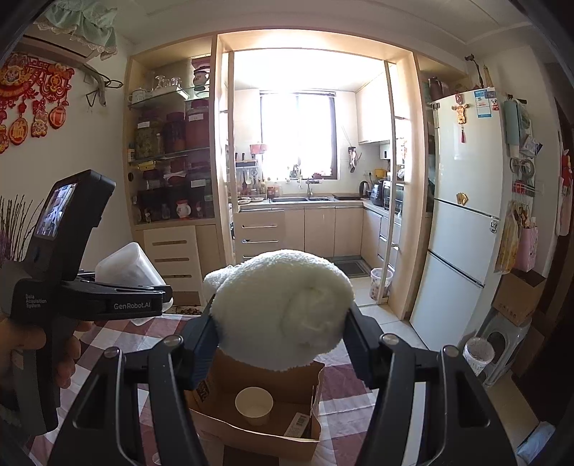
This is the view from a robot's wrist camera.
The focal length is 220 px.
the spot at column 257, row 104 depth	9 ft
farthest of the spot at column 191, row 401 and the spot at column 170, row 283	the spot at column 170, row 283
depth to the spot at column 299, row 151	10 ft
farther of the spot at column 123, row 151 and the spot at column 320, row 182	the spot at column 320, row 182
